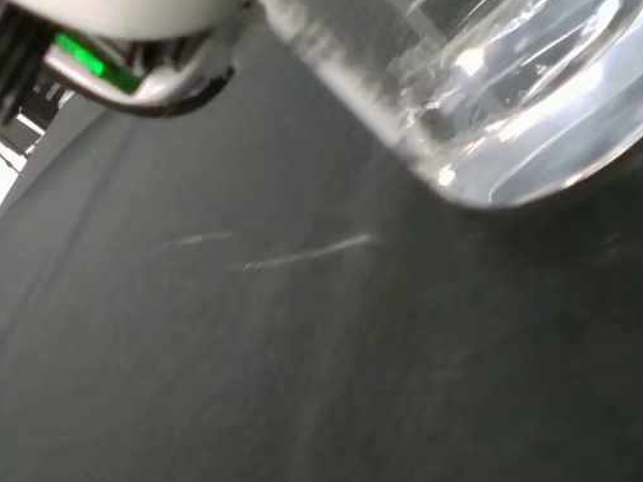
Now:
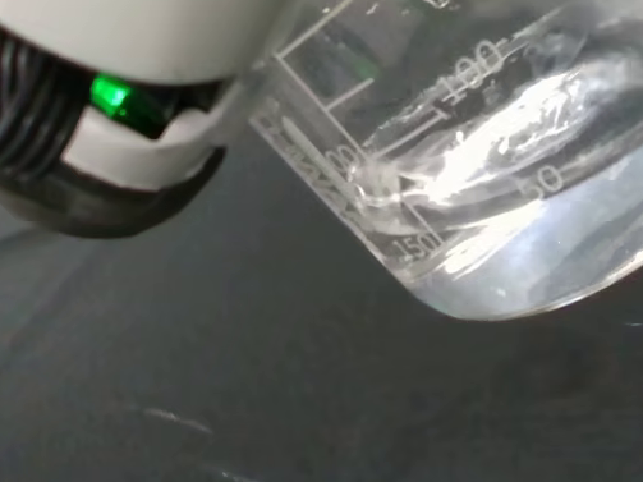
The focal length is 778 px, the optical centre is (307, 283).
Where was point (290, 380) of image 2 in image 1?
[302, 153]
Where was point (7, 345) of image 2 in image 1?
[65, 241]
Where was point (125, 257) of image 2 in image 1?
[152, 123]
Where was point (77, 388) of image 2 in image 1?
[121, 249]
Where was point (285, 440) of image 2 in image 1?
[301, 208]
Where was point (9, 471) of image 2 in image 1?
[73, 340]
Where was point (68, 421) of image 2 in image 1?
[116, 279]
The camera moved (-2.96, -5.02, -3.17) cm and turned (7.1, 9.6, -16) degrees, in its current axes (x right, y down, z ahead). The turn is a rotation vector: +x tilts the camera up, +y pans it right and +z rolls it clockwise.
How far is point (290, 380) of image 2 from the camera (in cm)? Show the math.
Same point in image 1: (302, 153)
Lens distortion: small
Corrected for the turn = (302, 153) rotated by (-7.1, -9.6, 16) degrees = (196, 234)
Parallax in y = 234 - 380 = -146 px
Pixels from centre = 234 - 283 = -49 px
Depth = (focal length * move down - pixels from centre * move ahead) / parallax = (778 * (-5.02) - (-49) * (-3.17)) / (-146) = (-3905.56 - 155.33) / (-146) = -4060.89 / (-146) = 27.8 cm
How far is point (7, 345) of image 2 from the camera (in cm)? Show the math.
Same point in image 1: (65, 241)
Lens distortion: small
Corrected for the turn = (65, 241) rotated by (-7.1, -9.6, 16) degrees = (-75, 249)
Parallax in y = 249 - 345 = -96 px
Pixels from centre = 249 - 283 = -34 px
Depth = (focal length * move down - pixels from centre * move ahead) / parallax = (778 * (-5.02) - (-34) * (-3.17)) / (-96) = (-3905.56 - 107.78) / (-96) = -4013.34 / (-96) = 41.8 cm
